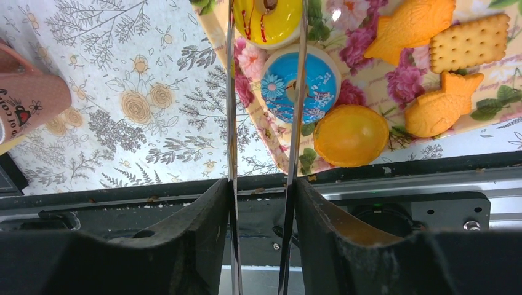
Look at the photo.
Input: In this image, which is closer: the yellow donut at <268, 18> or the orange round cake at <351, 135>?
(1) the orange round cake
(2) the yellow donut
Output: (2)
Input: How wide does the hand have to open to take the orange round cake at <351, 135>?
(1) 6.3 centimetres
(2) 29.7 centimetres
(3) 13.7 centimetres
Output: (1)
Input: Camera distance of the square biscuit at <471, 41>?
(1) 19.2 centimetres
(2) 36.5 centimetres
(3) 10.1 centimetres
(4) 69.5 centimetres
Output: (1)
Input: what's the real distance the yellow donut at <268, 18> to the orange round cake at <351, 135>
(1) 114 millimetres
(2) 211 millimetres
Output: (1)
